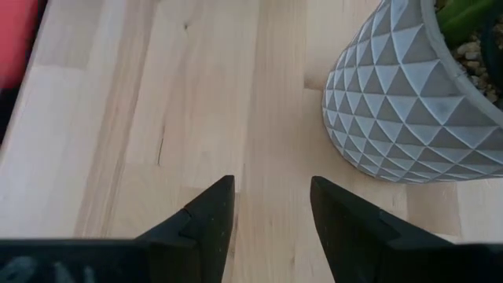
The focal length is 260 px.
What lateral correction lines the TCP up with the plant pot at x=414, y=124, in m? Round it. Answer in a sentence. The horizontal offset in the image from the tool tip to the plant pot at x=414, y=124 is 0.07 metres to the right.
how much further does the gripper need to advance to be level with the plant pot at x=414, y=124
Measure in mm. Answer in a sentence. Measured along the approach axis, the fingertips are short of the plant pot at x=414, y=124 by 28 millimetres.
